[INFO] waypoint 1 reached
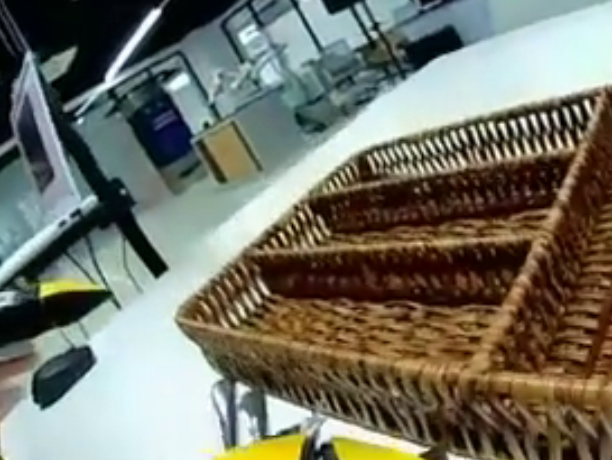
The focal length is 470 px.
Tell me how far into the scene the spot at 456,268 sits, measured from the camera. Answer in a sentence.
The distance between the lens and the spot at 456,268 is 234 mm.
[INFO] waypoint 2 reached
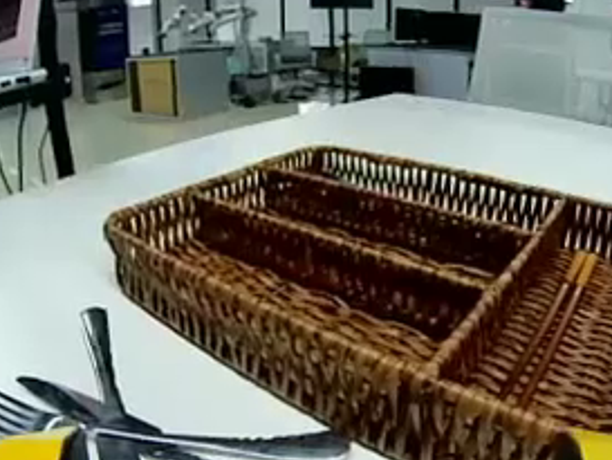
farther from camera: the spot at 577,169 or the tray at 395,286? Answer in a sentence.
Between the spot at 577,169 and the tray at 395,286, the object deeper in the scene is the spot at 577,169.
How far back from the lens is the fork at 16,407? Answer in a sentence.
From where the picture was taken, the fork at 16,407 is about 211 mm away.
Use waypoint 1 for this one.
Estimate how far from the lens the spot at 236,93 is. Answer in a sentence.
From the lens, the spot at 236,93 is about 5639 mm away.
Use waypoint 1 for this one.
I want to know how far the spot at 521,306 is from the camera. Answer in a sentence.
The distance between the lens and the spot at 521,306 is 163 mm.
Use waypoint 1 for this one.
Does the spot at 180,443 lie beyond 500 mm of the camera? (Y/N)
N.
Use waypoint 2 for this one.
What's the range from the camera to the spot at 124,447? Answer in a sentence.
Relative to the camera, the spot at 124,447 sits at a depth of 191 mm.
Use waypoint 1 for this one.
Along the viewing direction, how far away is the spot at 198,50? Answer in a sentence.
The photo places the spot at 198,50 at a depth of 5601 mm.
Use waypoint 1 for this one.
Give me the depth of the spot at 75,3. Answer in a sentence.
Seen from the camera, the spot at 75,3 lies at a depth of 3927 mm.
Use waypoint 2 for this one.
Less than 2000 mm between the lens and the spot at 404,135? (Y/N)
Y.
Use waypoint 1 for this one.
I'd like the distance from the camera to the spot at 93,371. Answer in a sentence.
Measured from the camera, the spot at 93,371 is 494 mm away.
